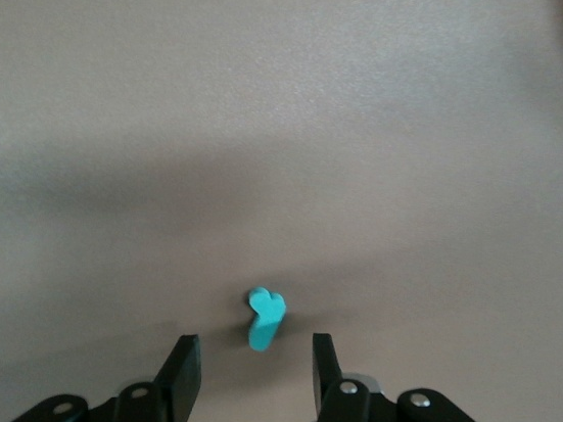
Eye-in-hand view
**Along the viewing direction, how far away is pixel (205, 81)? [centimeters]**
approximately 15.8 centimeters

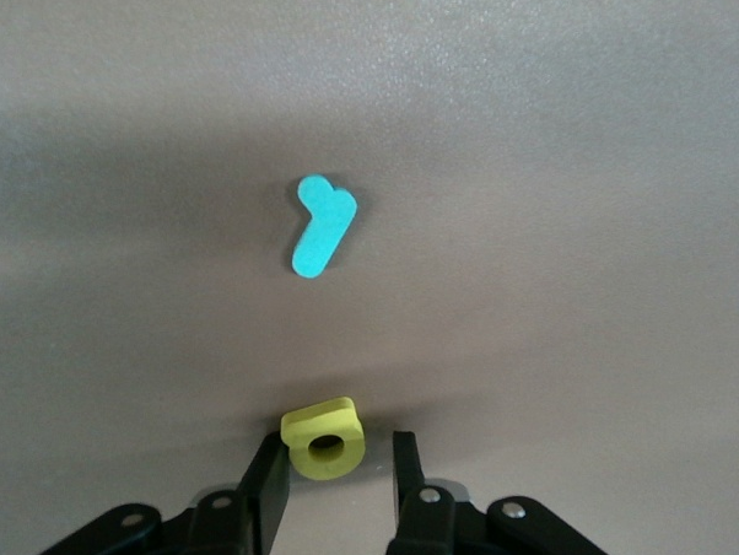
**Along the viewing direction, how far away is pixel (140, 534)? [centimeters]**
approximately 10.3 centimeters

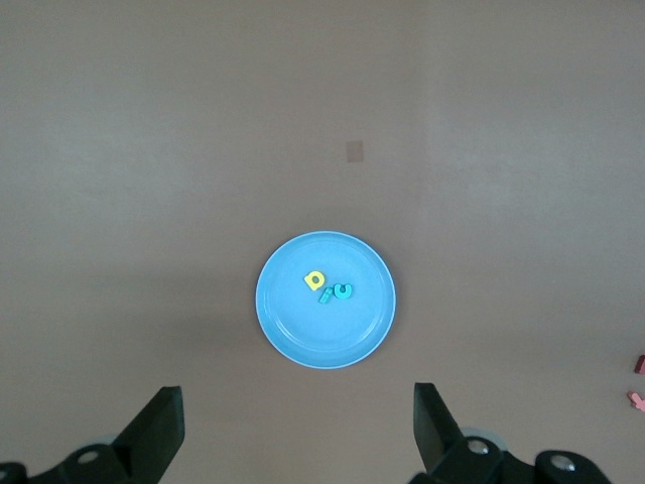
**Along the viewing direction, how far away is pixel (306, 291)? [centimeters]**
approximately 56.9 centimeters

